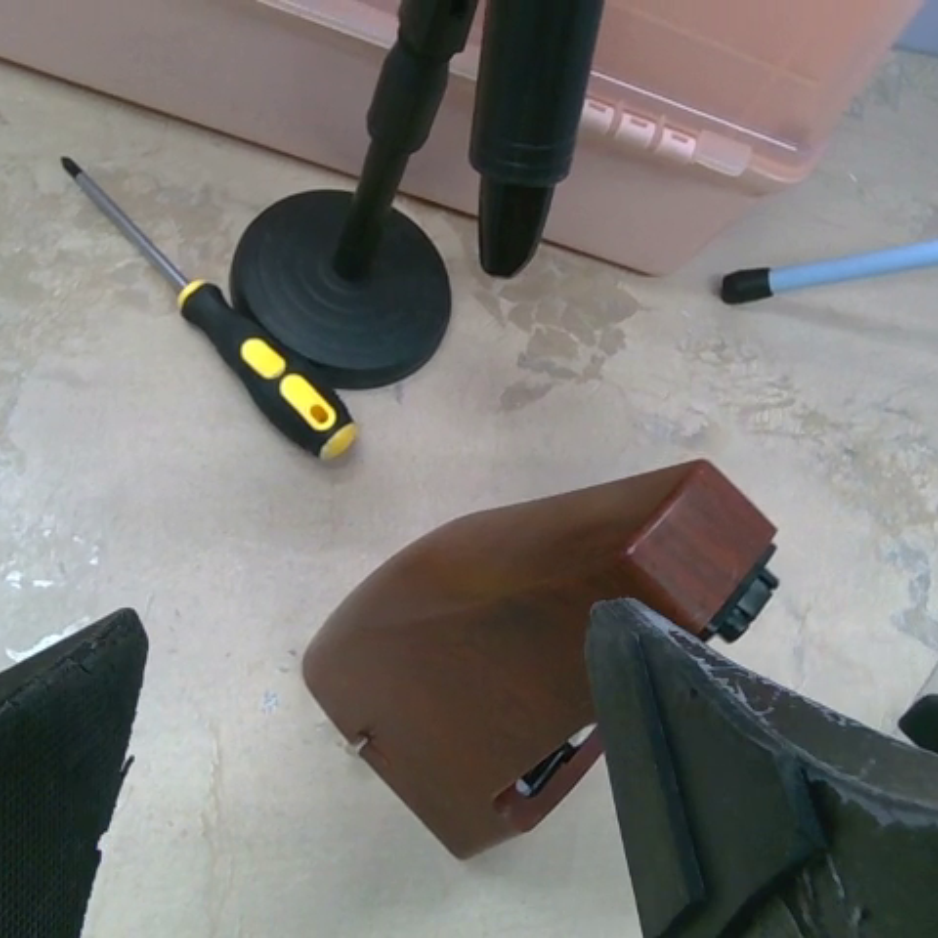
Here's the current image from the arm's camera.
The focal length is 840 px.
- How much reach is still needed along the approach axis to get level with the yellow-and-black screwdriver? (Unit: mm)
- About 181 millimeters.
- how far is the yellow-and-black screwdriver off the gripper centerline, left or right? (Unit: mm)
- Left: 43 millimeters.
